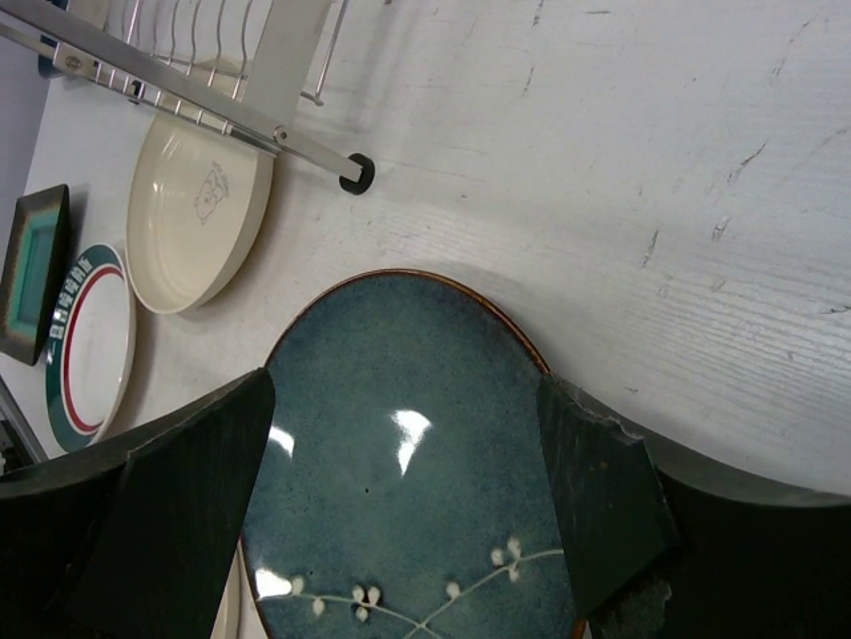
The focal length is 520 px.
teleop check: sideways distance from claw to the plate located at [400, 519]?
left 0.2 inches
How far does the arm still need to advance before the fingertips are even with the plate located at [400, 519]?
0.2 inches
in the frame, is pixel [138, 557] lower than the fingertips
yes
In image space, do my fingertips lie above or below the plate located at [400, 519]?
above
